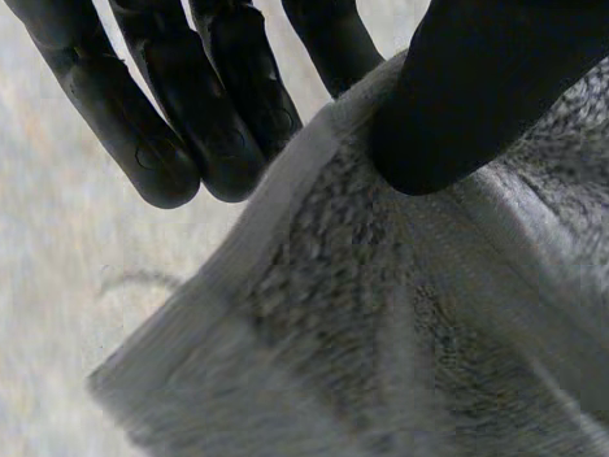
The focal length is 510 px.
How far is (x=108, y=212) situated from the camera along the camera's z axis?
1.925 feet

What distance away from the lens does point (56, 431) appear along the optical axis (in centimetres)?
58.6

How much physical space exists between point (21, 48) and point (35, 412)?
414 millimetres

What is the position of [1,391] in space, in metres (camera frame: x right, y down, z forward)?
(-0.341, 0.184, 0.569)

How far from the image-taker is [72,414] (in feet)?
1.934

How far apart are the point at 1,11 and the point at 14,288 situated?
1.024 feet

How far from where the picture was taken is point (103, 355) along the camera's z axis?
1.951 feet

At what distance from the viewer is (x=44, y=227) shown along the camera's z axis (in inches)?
22.48

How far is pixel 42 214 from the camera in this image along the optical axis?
1.868ft

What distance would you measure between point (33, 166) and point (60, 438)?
314mm

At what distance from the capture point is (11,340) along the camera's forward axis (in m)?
0.569

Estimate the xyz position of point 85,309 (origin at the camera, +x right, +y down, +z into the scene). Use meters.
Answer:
(-0.254, 0.094, 0.586)

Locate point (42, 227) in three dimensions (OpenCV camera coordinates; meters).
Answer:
(-0.299, -0.001, 0.570)

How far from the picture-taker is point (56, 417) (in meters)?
0.585

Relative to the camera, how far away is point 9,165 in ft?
1.830
